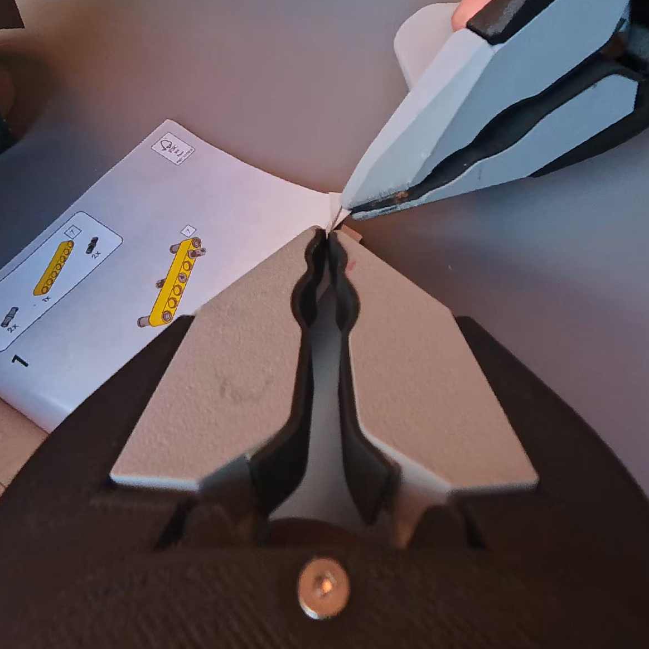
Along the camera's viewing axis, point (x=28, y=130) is 0.18 m out.
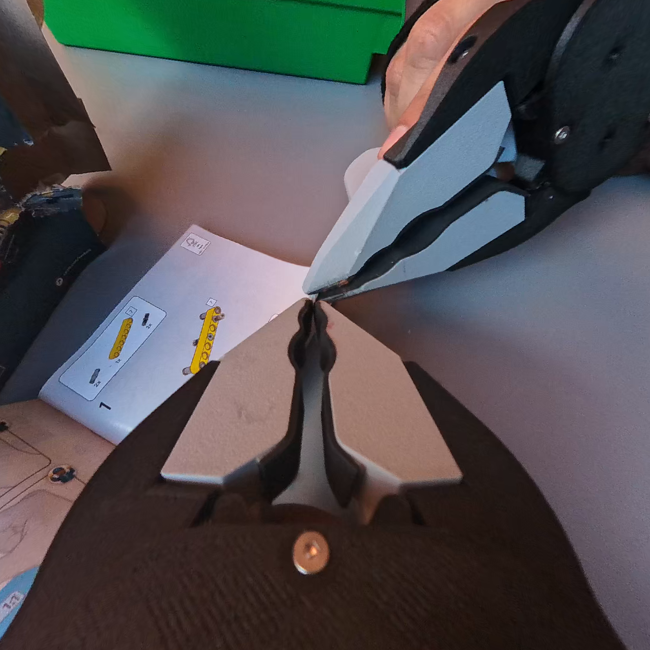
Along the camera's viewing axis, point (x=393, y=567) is 0.05 m out.
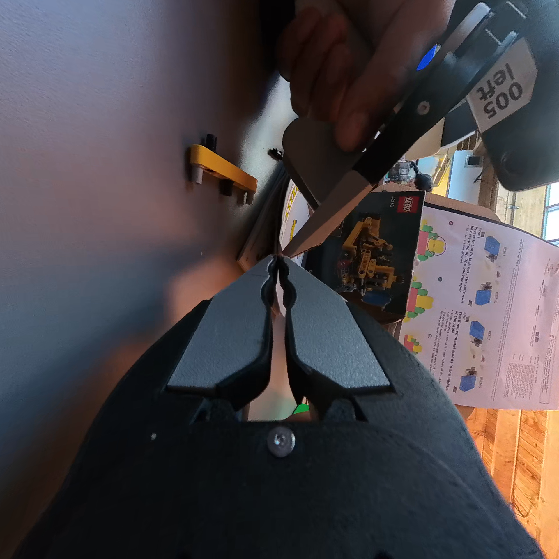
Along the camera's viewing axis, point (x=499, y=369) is 0.37 m out.
